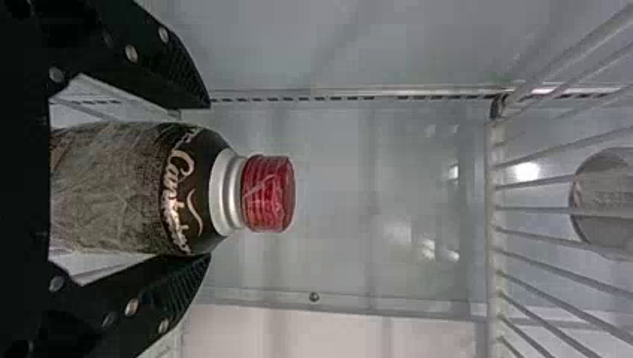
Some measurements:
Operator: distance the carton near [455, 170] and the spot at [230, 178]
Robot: no carton visible
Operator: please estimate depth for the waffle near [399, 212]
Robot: waffle not visible
